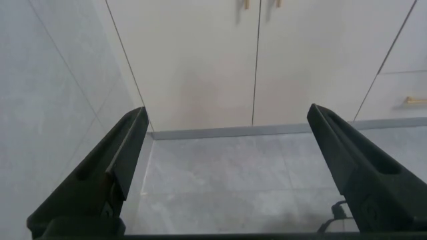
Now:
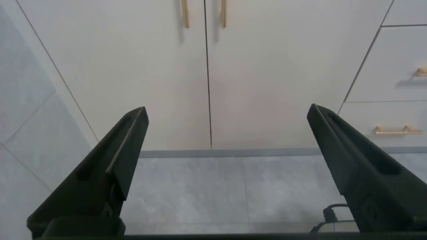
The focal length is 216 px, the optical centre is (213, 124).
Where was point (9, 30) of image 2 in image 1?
[93, 17]
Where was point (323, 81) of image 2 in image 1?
[360, 55]
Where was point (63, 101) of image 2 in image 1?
[125, 82]
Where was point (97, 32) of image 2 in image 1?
[166, 15]
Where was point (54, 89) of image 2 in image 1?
[120, 71]
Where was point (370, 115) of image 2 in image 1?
[401, 87]
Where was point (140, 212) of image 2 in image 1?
[191, 183]
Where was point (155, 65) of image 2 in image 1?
[212, 45]
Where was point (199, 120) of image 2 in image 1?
[244, 96]
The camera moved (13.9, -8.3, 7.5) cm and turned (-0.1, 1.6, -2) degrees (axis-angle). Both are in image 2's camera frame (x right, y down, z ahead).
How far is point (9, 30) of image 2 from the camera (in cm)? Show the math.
In image 1: (93, 17)
Lens distortion: too large to triangulate
Depth ≈ 46.8 cm
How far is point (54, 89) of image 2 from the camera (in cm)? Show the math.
In image 1: (120, 71)
Lens distortion: too large to triangulate
Depth ≈ 59.6 cm
